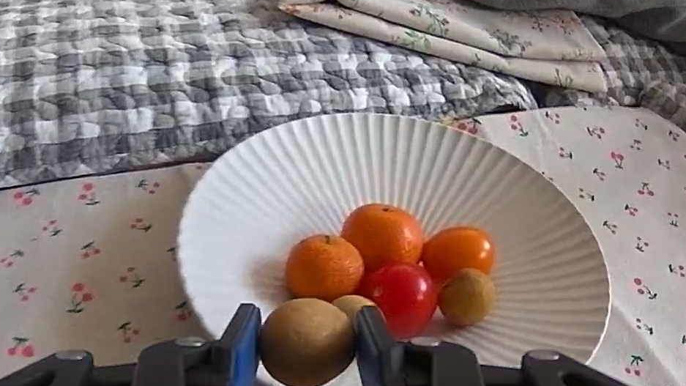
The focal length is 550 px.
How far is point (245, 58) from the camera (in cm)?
37.9
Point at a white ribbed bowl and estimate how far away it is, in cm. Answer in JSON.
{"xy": [293, 181], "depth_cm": 30.7}
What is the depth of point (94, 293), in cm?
26.2
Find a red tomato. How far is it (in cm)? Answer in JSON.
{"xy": [403, 293], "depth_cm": 23.6}
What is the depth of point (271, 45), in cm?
39.3
